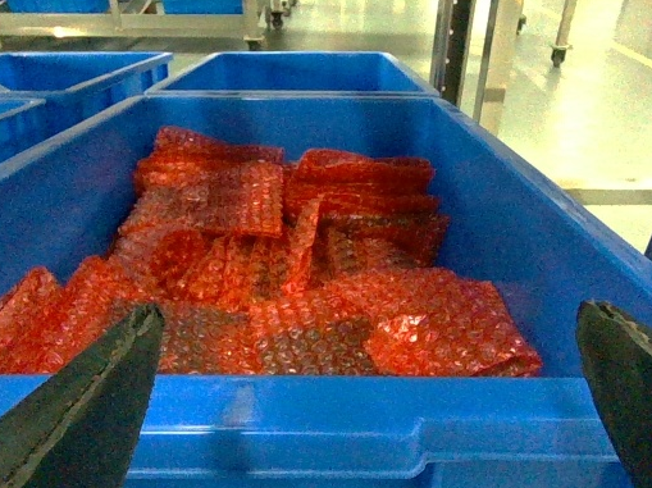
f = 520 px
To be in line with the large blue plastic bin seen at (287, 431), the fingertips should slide 1.8 cm to the left.
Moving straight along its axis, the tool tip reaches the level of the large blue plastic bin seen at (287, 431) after 1.6 cm.
